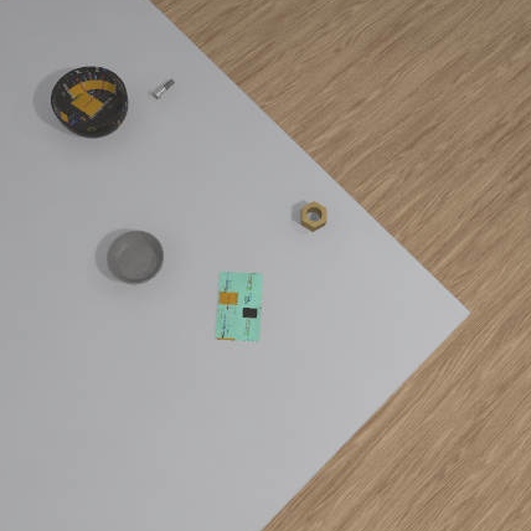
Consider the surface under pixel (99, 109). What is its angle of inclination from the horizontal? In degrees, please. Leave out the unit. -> 0
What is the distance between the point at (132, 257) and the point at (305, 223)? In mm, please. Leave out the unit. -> 225
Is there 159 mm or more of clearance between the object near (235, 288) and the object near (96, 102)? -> Yep.
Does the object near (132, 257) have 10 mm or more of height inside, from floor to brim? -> Yep.
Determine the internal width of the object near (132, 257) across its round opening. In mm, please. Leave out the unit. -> 67
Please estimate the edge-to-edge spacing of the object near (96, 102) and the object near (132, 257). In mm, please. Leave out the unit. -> 144
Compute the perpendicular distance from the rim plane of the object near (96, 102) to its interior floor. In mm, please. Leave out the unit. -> 36
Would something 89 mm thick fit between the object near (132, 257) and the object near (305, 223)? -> Yep.
